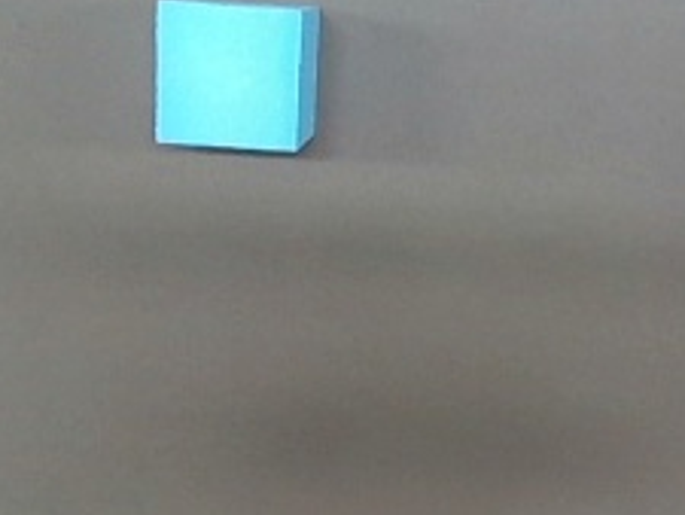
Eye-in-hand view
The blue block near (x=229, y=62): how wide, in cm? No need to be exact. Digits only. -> 7
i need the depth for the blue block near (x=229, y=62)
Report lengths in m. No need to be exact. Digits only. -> 0.50
